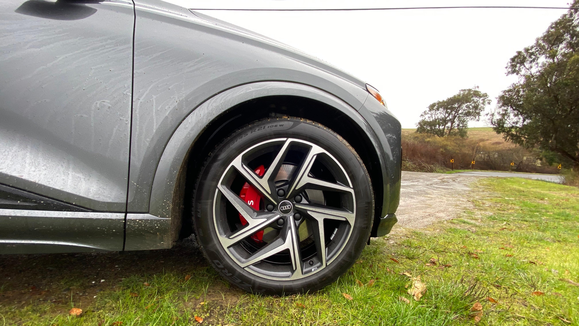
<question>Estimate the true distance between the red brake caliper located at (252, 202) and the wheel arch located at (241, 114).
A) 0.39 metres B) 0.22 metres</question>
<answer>A) 0.39 metres</answer>
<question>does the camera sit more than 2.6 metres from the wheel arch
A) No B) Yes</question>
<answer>A) No</answer>
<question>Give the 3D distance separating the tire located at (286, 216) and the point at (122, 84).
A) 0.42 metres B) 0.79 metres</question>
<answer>B) 0.79 metres</answer>
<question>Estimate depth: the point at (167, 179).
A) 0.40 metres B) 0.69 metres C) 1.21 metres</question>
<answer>C) 1.21 metres</answer>
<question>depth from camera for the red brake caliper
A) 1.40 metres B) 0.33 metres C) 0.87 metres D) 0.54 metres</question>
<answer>A) 1.40 metres</answer>
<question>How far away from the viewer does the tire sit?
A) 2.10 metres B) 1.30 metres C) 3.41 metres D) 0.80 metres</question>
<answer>B) 1.30 metres</answer>
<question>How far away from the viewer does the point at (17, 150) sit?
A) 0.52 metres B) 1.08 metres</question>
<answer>B) 1.08 metres</answer>
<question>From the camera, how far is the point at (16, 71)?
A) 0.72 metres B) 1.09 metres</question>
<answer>B) 1.09 metres</answer>
